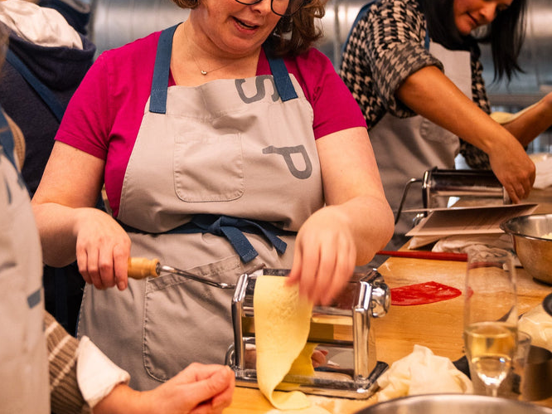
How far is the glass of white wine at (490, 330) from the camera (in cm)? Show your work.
Edges: (491, 248), (491, 396)
Physical span ~ 20.0 cm
Apparent span = 396 - 248 = 148 px
Focal length ~ 810 px
Distance = focal length * physical span / apparent span = 810 * 20.0 / 148 = 109.5 cm
